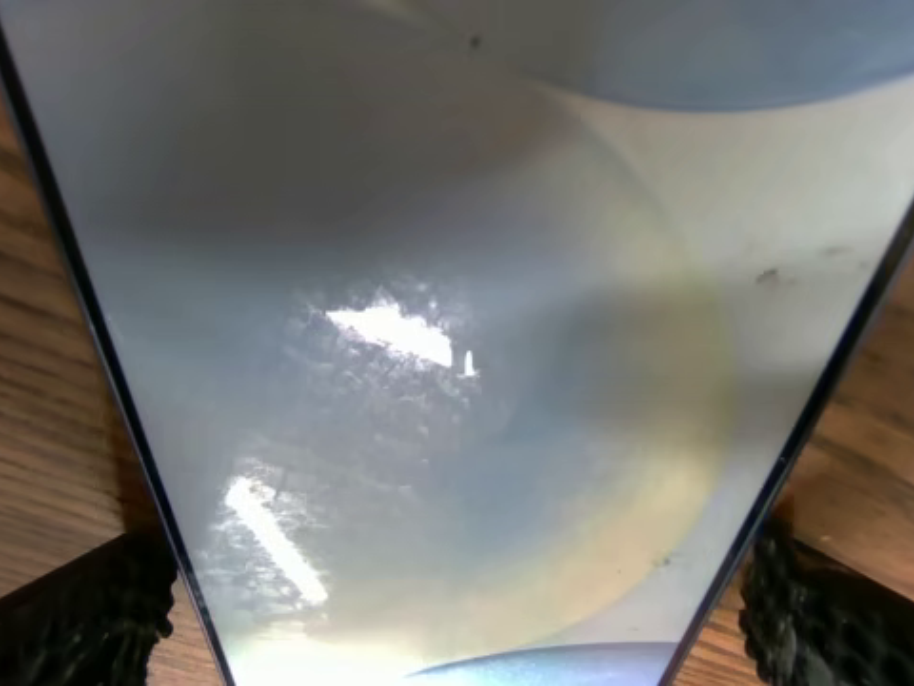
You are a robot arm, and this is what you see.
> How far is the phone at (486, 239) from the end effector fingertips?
2.2in
